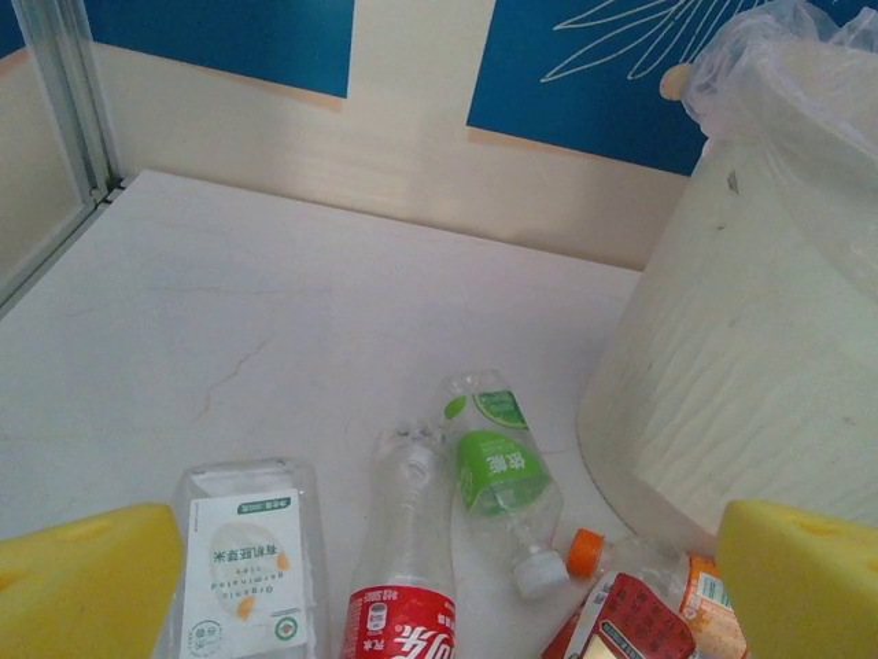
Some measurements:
Suppose the image is rotated so its left edge becomes the top edge. Would the green-labelled bottle at x=501, y=474 be below or above the white label at x=247, y=563?
Below
Sweeping the green-labelled bottle at x=501, y=474 away from the white label at x=247, y=563 means moving it which way in the image, right or left?
Right
